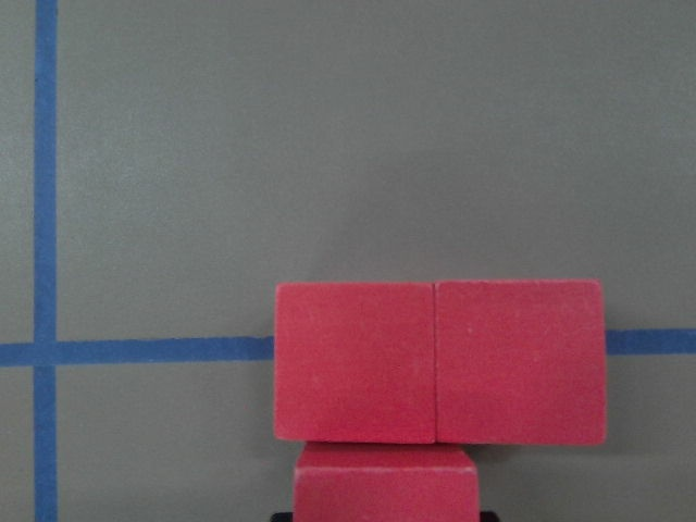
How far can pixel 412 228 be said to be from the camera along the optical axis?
0.683 feet

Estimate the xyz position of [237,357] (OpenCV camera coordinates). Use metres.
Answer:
(-0.046, 0.039, 0.209)

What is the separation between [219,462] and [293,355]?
0.078m

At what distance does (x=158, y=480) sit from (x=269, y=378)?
6.2cm

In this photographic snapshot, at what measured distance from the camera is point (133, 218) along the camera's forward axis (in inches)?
8.49

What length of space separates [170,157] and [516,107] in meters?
0.147

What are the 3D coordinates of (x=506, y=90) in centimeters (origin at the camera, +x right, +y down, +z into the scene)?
(6.6, -7.2, 21.0)

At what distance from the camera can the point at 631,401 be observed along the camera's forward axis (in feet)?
0.649

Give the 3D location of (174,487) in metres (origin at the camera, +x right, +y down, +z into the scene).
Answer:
(-0.071, 0.092, 0.207)

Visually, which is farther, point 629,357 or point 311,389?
point 629,357

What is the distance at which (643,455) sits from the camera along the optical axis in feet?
0.644

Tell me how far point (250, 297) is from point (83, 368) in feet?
0.253

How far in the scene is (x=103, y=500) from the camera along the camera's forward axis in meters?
0.209

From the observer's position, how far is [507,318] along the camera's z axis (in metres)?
0.158

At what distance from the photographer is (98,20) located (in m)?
0.223

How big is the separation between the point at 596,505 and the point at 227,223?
186 millimetres

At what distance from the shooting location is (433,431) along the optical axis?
0.157m

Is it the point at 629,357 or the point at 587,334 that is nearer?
the point at 587,334

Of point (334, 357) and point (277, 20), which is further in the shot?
point (277, 20)

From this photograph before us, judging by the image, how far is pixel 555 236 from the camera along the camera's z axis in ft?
0.671

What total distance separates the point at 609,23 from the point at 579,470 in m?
0.182
